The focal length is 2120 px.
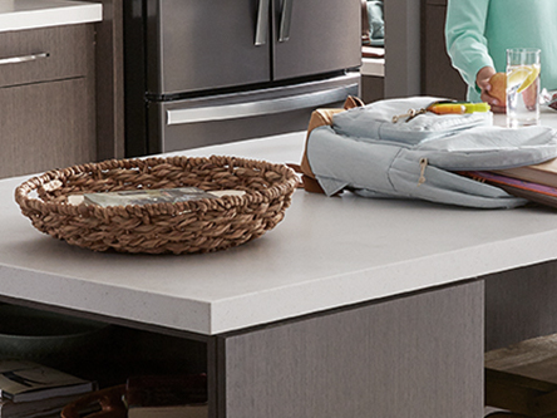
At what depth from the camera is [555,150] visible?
3.20 metres

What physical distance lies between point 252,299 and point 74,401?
49 cm

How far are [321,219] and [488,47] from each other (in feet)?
5.03

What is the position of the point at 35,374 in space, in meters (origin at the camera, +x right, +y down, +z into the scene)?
(-0.35, 0.24, 3.01)

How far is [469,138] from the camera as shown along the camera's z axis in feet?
10.5

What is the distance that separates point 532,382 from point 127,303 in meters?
0.88

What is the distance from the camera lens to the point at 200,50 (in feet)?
20.2

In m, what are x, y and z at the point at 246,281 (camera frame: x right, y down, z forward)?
(-0.04, 0.09, 2.65)

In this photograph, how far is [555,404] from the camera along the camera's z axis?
3.24 metres

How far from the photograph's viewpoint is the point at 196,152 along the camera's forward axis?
3701 mm

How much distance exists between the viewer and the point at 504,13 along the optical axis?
445cm

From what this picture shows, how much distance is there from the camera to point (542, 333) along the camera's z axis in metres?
3.63

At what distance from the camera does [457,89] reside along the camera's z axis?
23.3 ft

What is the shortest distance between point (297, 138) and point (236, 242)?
112 centimetres

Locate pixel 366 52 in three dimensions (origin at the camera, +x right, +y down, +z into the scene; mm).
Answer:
(316, -560, 7563)

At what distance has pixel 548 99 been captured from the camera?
4191 mm

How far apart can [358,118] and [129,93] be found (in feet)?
9.55
